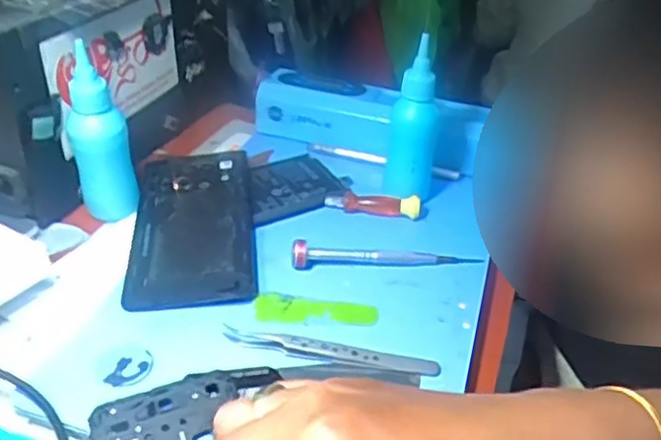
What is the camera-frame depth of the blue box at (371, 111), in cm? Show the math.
Opposite edges: (256, 96), (478, 142)
Actual span across the line of sight ~ 18.5 cm
Apparent span = sqrt((478 - 256)**2 + (142 - 96)**2) = 227 px
Focal length ~ 660 px
Depth = focal length * actual span / apparent span = 660 * 18.5 / 227 = 53.8 cm
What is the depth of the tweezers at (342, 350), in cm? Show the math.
Opposite edges: (224, 334), (441, 372)
Actual span across the line of sight ~ 11.8 cm
Apparent span = sqrt((441 - 224)**2 + (372 - 334)**2) = 220 px
Depth = focal length * actual span / apparent span = 660 * 11.8 / 220 = 35.4 cm
